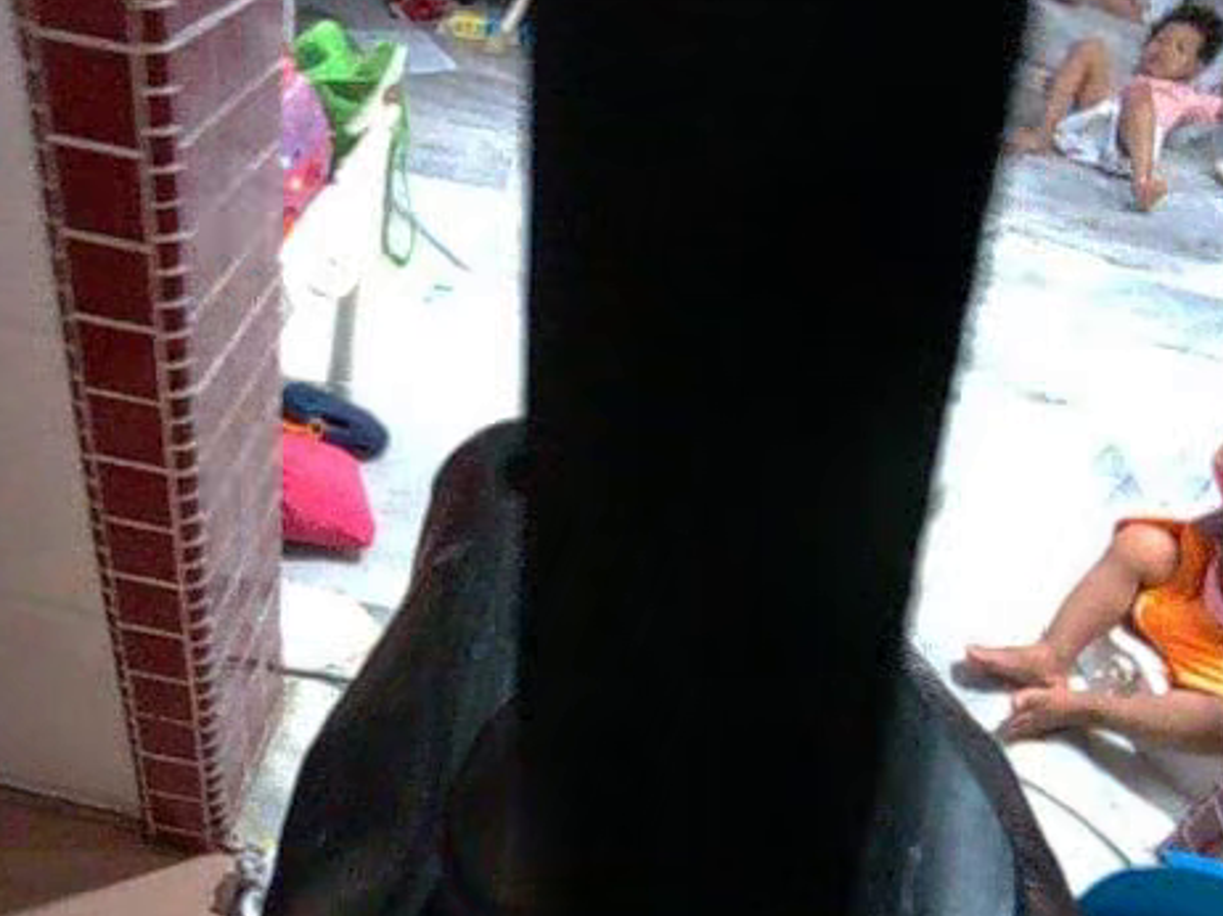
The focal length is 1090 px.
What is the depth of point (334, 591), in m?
1.116
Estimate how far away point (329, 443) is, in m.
1.243
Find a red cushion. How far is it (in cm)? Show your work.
Pixel: (321, 504)
Edges: (328, 446), (328, 549)
Size in pixels = 549 - 446 = 103 px
Physical size: about 11.2 cm
Distance = focal length * physical size / size in pixels = 1090 * 11.2 / 103 = 118.5 cm
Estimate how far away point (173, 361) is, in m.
0.572
